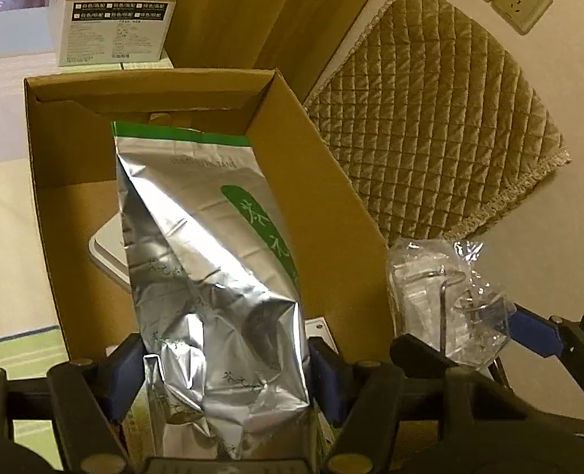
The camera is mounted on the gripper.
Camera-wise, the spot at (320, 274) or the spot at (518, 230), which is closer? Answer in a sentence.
Of the spot at (320, 274) and the spot at (518, 230), the lower depth value goes to the spot at (320, 274).
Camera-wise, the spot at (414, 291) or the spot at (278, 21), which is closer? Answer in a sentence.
Of the spot at (414, 291) and the spot at (278, 21), the lower depth value goes to the spot at (414, 291).
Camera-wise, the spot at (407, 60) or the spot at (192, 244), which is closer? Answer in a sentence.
Of the spot at (407, 60) and the spot at (192, 244), the lower depth value goes to the spot at (192, 244).
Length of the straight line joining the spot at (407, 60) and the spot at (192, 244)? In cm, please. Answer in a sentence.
Taking depth into account, the spot at (407, 60) and the spot at (192, 244) are 69.2cm apart.
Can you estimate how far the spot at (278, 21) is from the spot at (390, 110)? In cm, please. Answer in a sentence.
Taking depth into account, the spot at (390, 110) and the spot at (278, 21) are 27.3cm apart.
